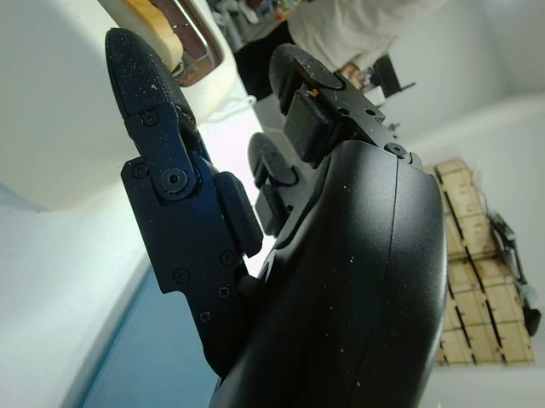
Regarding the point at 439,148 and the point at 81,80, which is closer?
the point at 81,80

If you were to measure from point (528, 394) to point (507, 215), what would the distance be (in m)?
1.837

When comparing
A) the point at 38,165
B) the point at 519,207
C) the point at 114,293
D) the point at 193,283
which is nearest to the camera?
the point at 193,283

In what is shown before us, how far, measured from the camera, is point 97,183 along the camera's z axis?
0.175 m

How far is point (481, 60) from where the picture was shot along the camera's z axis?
2973mm

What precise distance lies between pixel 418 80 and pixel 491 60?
78.3 centimetres

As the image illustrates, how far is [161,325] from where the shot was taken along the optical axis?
0.233 metres

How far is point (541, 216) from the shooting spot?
2.540m

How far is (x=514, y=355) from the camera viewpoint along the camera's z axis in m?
2.587

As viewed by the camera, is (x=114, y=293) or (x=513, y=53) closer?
(x=114, y=293)

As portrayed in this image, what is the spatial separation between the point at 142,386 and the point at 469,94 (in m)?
4.177

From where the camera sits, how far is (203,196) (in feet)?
0.232

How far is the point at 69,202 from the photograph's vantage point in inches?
7.40

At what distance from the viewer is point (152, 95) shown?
0.235 ft

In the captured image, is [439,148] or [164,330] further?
[439,148]

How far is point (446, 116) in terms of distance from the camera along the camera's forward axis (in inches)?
127.41

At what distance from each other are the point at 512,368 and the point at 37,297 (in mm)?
4091

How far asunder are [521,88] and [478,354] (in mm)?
3116

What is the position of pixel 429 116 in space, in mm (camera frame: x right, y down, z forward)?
(2156, -1074, 3303)

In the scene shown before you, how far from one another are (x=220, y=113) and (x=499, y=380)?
13.043 ft

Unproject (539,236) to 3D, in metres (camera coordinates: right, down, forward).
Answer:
(2.851, 0.385, 2.552)

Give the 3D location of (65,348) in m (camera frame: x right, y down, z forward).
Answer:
(-0.137, 0.103, 0.173)

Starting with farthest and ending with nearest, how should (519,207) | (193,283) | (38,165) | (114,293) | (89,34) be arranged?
(519,207)
(114,293)
(38,165)
(89,34)
(193,283)
